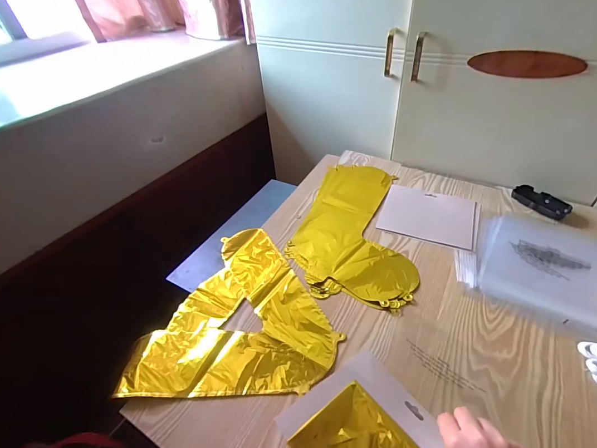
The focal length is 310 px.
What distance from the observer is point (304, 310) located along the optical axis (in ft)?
1.821

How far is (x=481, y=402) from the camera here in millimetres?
433

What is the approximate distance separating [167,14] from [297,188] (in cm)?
114.4

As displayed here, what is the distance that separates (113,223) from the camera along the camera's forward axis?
897 mm

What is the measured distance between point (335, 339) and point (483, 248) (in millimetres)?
361

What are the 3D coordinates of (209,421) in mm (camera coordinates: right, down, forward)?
(-126, 277, 442)

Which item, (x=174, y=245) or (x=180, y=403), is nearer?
(x=180, y=403)

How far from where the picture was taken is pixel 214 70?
3.529 ft

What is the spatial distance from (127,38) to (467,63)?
4.651 feet

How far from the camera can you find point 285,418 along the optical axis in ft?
1.304

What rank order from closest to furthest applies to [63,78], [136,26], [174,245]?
[174,245] < [63,78] < [136,26]

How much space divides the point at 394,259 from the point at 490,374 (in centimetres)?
24.1

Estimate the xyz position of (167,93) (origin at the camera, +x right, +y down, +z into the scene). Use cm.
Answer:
(-40.2, -40.1, 96.1)

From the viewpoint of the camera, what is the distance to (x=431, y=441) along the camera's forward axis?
1.234ft

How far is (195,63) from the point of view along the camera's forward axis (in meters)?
1.014

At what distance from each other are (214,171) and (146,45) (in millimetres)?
748

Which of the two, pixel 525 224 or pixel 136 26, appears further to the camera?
pixel 136 26

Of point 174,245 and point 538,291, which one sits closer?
point 538,291

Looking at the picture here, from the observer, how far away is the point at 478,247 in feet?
2.085

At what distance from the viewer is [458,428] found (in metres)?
0.321

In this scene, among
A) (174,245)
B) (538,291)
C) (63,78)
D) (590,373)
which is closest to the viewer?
(590,373)

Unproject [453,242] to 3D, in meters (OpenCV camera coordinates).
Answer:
(0.321, 0.039, 0.652)

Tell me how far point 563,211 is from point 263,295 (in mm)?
663
